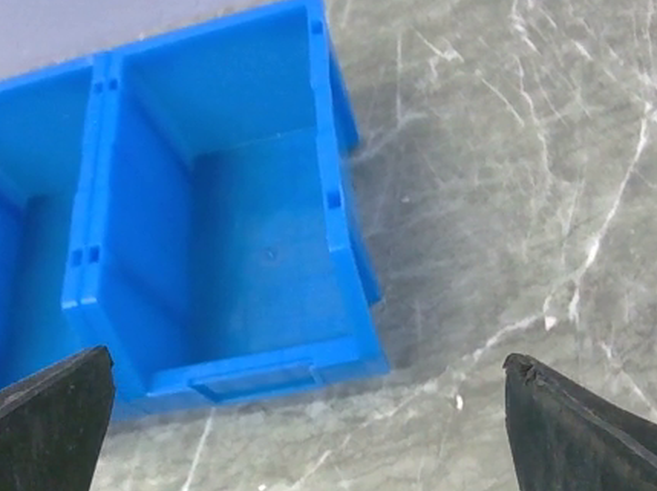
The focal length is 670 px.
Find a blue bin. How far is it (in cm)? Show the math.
Pixel: (224, 292)
Endpoints: (183, 31), (235, 399)
Size in pixels = sqrt((235 - 183)^2 + (399 - 31)^2) = 372 px
Physical size ≈ 24.8 cm
Distance from the camera = focal length * physical size / size in pixels = 670 * 24.8 / 372 = 44.7 cm
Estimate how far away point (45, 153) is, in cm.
52.5
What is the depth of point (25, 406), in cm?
10.9
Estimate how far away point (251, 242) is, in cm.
48.7
